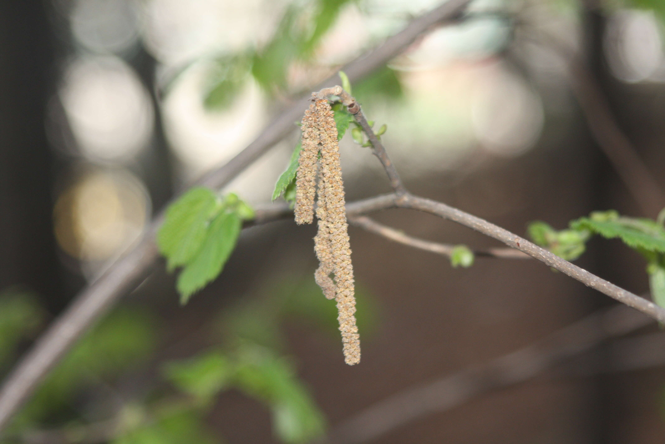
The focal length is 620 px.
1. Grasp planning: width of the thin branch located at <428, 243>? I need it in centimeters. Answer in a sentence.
To grasp the thin branch located at <428, 243>, the gripper must open about 0.3 centimetres.
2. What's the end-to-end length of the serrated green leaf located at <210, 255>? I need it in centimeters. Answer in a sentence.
The longest visible dimension of the serrated green leaf located at <210, 255> is 3.3 centimetres.
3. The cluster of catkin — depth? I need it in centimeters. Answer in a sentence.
The camera's distance to the cluster of catkin comes out to 14.2 centimetres.
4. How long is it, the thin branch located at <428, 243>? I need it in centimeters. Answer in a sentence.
Along its longest axis, the thin branch located at <428, 243> measures 5.8 centimetres.
